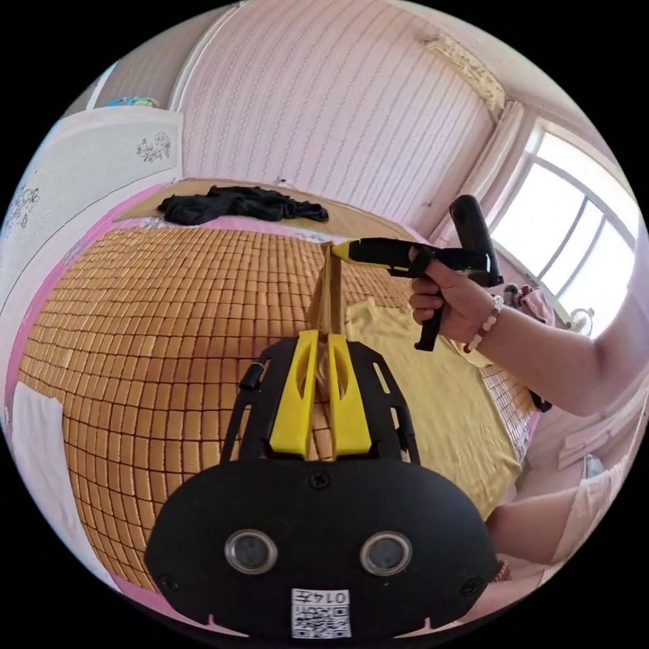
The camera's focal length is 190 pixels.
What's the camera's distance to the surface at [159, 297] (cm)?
29.9
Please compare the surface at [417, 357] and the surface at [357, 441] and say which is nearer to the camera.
surface at [357, 441]
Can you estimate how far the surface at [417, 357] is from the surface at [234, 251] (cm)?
57.7
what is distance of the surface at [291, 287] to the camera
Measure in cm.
45.0
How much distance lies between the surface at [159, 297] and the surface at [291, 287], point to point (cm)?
30.2
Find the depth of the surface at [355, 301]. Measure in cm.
50.9
